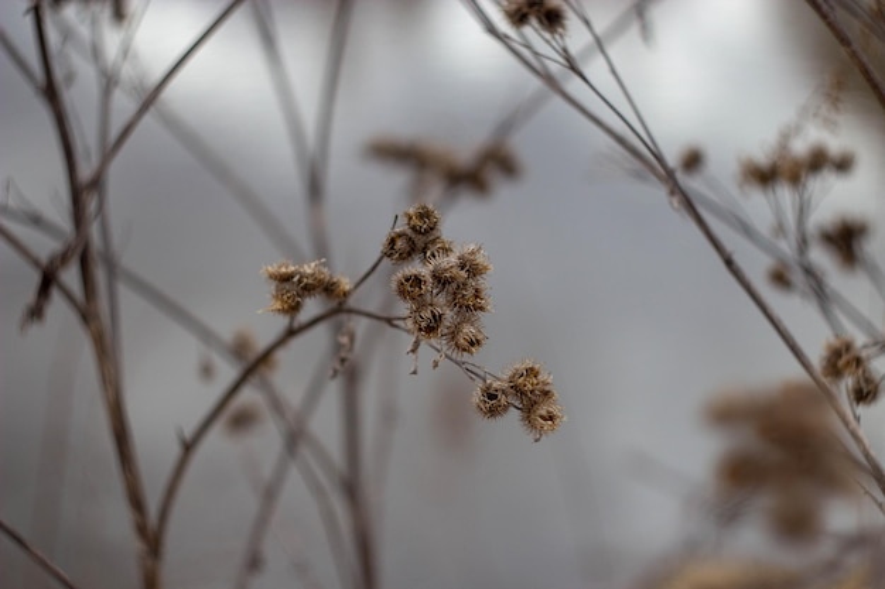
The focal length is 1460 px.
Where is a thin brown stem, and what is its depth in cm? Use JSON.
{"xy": [215, 417], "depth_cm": 66.6}
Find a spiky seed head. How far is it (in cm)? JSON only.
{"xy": [846, 240], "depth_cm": 78.9}
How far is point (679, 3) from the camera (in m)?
1.177
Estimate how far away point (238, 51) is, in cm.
117.5
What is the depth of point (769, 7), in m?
1.092
